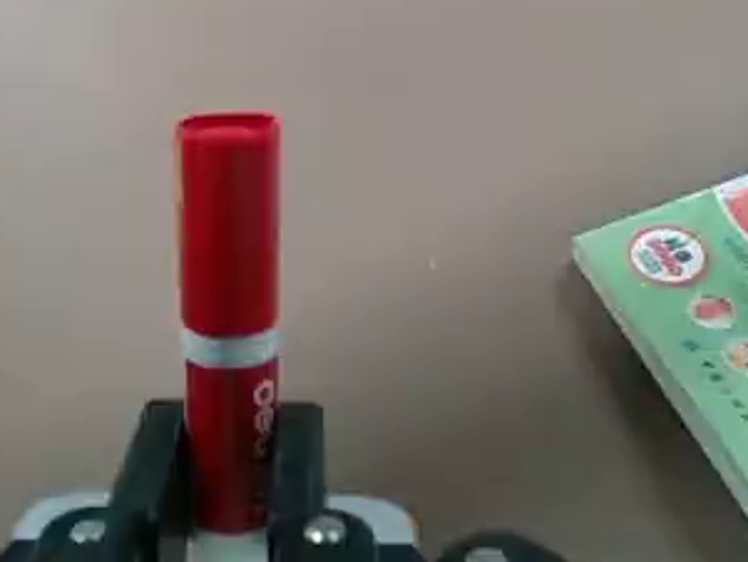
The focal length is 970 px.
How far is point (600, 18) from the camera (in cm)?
49.3
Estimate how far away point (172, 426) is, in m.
0.143
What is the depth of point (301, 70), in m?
0.516
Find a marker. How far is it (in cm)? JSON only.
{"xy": [224, 147], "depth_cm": 13.4}
